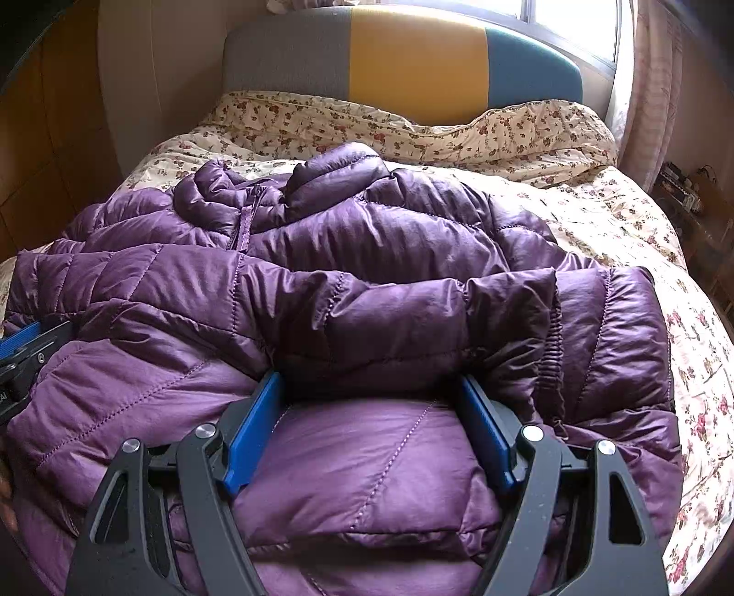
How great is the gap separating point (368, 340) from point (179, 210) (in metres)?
0.170

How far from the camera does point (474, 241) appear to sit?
0.453 feet

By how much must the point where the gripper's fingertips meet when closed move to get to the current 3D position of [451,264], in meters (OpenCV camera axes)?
(0.041, -0.057, 0.003)

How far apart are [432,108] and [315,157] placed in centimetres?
63.0

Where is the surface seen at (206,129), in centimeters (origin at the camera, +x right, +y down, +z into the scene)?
(-42.6, -47.7, 55.3)

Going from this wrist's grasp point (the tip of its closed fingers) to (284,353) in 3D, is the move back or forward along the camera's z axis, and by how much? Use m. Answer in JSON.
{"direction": "back", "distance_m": 0.023}

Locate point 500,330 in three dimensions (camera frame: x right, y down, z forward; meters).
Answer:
(0.049, 0.009, 0.094)

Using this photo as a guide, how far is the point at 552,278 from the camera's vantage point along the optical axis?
0.094 m

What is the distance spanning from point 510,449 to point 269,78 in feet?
2.916

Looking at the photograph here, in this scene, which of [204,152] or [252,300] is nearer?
[252,300]

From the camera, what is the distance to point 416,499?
0.189 ft

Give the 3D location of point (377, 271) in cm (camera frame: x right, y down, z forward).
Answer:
(0.6, -1.7, 13.5)

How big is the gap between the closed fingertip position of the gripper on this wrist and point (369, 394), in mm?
27

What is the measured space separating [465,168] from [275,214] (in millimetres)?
658

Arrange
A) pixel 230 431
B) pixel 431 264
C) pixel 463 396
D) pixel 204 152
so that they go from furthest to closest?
pixel 204 152 → pixel 431 264 → pixel 463 396 → pixel 230 431

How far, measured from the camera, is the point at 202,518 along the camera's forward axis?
0.041 m

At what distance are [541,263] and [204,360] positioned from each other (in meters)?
0.173

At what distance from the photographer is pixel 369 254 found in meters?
0.138

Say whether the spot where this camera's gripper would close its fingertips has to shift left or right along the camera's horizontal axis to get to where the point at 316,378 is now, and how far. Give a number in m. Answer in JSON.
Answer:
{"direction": "left", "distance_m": 0.020}

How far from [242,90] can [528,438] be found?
92.3 centimetres

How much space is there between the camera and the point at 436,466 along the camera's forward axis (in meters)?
0.067

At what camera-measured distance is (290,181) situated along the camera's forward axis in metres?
0.173

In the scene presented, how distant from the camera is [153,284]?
0.103 metres

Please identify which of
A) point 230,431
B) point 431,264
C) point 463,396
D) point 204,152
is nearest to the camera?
point 230,431

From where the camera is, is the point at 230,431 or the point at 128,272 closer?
the point at 230,431

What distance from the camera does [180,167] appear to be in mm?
418
